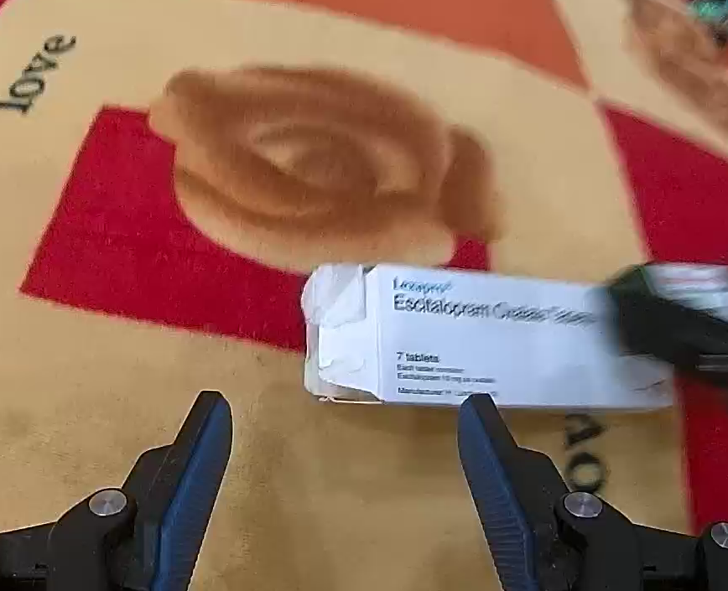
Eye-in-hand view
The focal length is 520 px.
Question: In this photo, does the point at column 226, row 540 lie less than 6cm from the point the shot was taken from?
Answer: No

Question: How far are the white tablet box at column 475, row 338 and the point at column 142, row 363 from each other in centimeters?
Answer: 9.7

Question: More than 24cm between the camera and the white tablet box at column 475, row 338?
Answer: No

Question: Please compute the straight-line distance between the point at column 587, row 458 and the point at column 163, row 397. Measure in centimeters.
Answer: 13.8

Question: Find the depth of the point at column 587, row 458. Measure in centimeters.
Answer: 16.0

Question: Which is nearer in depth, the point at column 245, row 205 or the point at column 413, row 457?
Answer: point at column 413, row 457

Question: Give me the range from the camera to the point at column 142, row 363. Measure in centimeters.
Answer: 14.2

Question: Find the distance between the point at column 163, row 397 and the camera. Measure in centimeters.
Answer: 13.9

